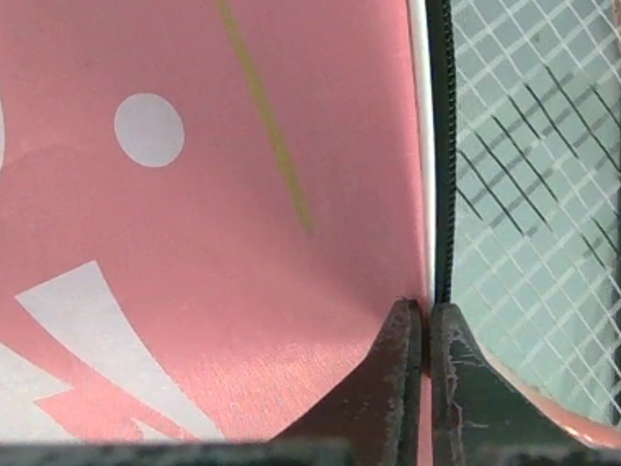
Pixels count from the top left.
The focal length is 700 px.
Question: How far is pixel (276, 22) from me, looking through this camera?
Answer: 170 millimeters.

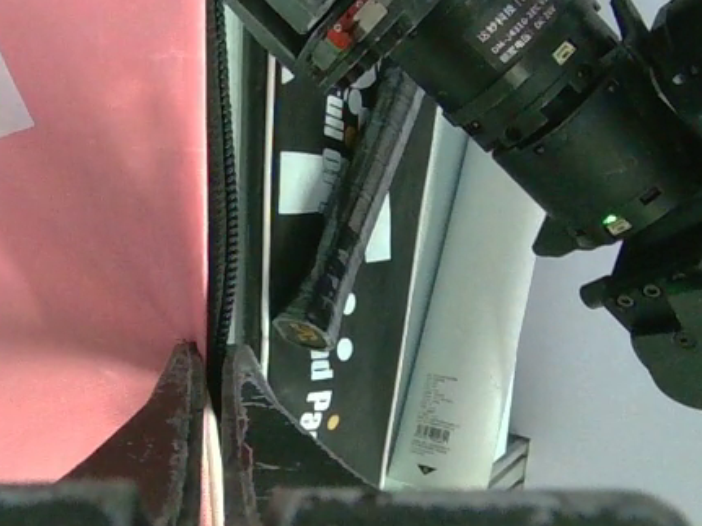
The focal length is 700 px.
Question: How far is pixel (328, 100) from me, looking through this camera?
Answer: 352 millimeters.

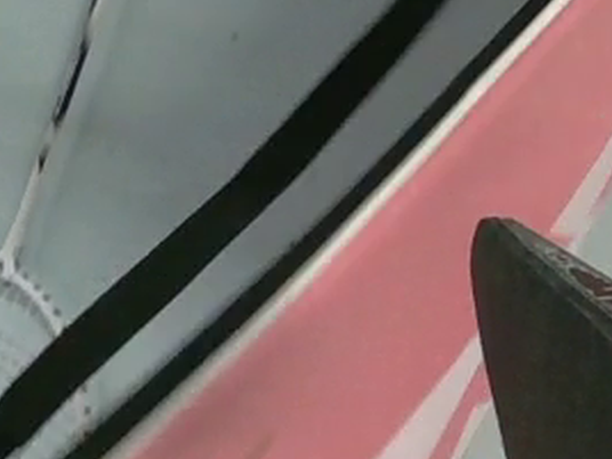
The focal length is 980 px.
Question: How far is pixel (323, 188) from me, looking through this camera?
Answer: 462 millimeters.

